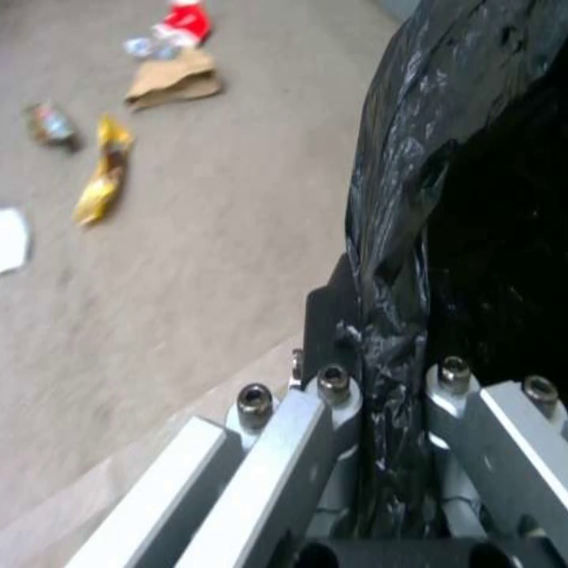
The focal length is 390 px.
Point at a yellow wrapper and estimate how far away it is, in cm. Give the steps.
Location: (115, 139)
Endpoints: (91, 221), (118, 124)
Span in pixels = sqrt((118 - 91)^2 + (221 - 124)^2) = 101 px
Actual span: about 17.1 cm
Depth = focal length * actual span / span in pixels = 390 * 17.1 / 101 = 66.0 cm
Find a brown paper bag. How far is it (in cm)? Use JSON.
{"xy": [186, 77], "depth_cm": 77.8}
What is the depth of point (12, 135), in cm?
83.2
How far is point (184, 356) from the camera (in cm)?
51.5
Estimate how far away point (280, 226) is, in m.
0.597
